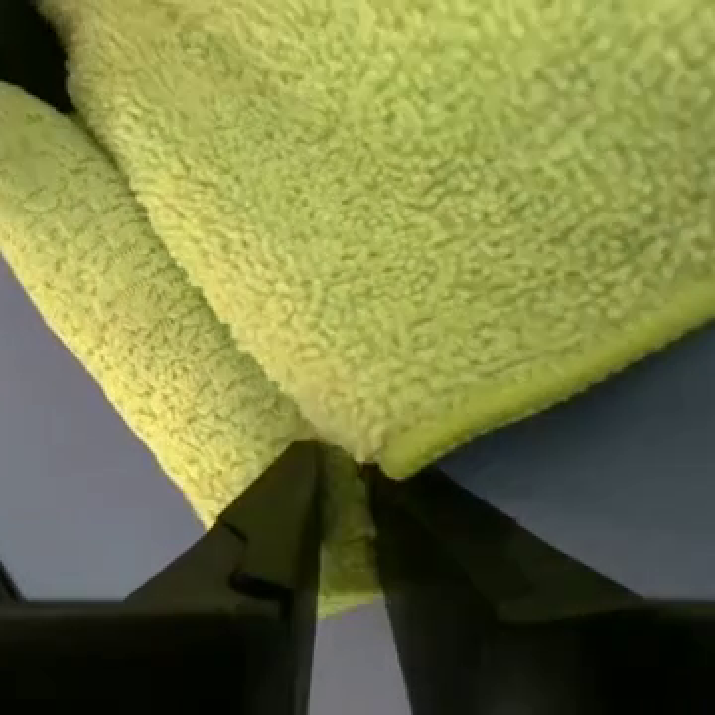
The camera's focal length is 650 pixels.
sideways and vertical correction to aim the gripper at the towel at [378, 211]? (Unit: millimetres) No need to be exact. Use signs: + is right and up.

[6, 41]

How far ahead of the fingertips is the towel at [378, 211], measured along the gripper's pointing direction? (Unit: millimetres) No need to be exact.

15

